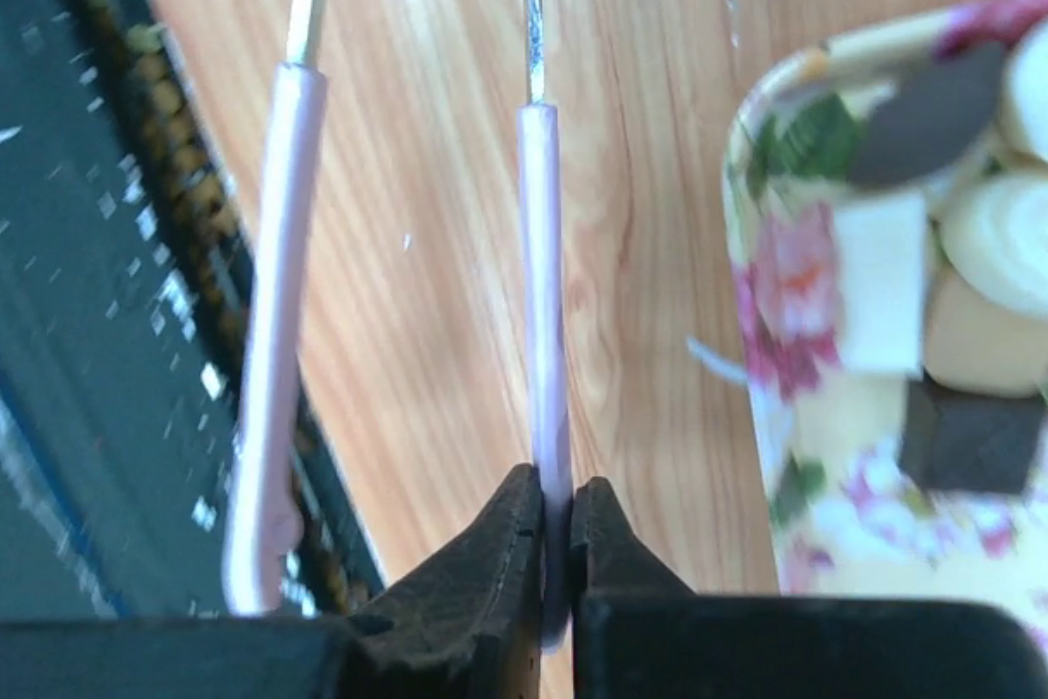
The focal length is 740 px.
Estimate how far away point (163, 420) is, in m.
0.198
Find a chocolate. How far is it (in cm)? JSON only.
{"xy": [972, 434], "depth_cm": 16.0}
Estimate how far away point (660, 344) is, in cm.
17.6
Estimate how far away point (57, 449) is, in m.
0.204
